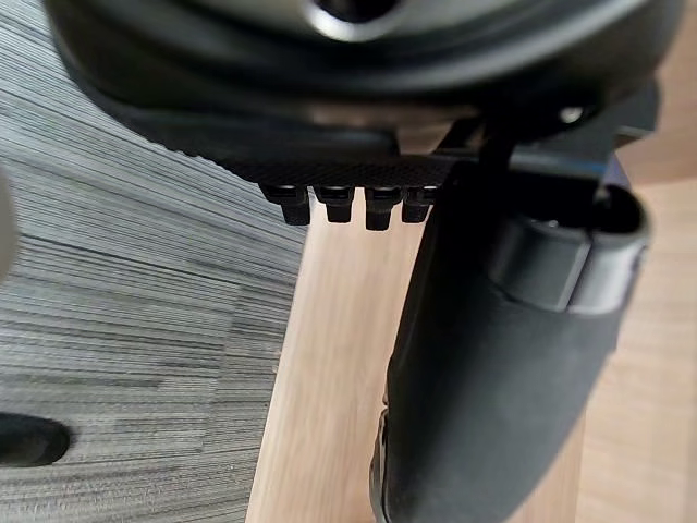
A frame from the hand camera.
Q: please estimate depth for the surface at (134, 159)
A: 53.9 cm
B: 118.3 cm
C: 24.5 cm
A: A: 53.9 cm
Q: Tell me the distance from the viewpoint to the surface at (101, 239).
A: 51.5 cm
B: 26.8 cm
A: A: 51.5 cm
Q: From the camera's viewpoint, is the surface at (312, 463) closer in than the surface at (29, 478)?
A: Yes
B: No
A: B: No
Q: Not the pixel distance, the real one: how far is the surface at (124, 271) from the surface at (600, 320)?
A: 64.9 cm
B: 33.8 cm
A: A: 64.9 cm
